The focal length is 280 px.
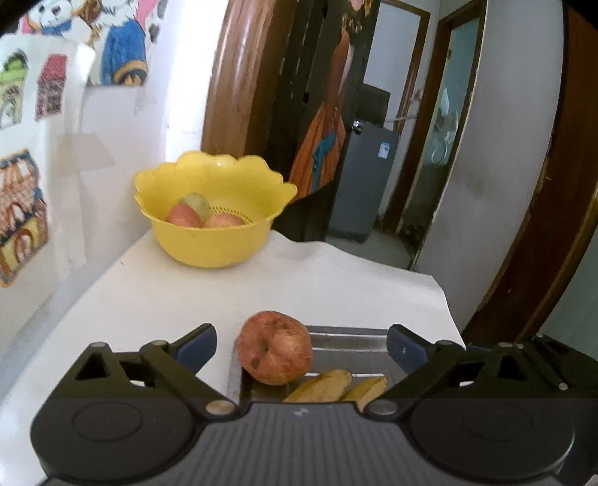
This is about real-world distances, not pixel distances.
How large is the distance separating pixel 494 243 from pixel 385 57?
175.4cm

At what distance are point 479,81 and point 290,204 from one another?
125.6 centimetres

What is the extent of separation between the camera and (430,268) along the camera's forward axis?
142.8cm

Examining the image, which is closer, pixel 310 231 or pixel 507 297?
pixel 507 297

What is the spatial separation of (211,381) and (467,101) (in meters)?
1.683

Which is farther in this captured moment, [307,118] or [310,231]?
[310,231]

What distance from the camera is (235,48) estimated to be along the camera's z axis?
34.6cm

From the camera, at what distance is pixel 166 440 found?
0.139 ft

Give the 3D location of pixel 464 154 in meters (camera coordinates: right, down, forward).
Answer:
(0.865, -0.479, 1.226)

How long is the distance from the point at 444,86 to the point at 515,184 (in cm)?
142.5

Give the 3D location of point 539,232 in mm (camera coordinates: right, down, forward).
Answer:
(722, -45, 606)

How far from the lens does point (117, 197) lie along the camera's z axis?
315 mm

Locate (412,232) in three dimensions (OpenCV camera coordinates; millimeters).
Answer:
(990, -97, 2293)

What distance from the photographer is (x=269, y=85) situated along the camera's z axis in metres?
0.480

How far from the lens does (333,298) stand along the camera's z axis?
0.359 meters

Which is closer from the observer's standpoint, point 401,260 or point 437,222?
point 437,222

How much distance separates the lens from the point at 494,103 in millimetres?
949

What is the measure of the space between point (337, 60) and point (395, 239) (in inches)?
67.72

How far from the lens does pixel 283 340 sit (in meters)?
0.203

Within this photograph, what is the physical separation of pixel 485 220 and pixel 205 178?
1099mm

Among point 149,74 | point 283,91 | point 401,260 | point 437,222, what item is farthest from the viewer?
point 401,260

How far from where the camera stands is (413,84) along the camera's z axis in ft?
6.105

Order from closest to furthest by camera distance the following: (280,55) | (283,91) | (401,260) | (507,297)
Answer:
1. (280,55)
2. (283,91)
3. (507,297)
4. (401,260)
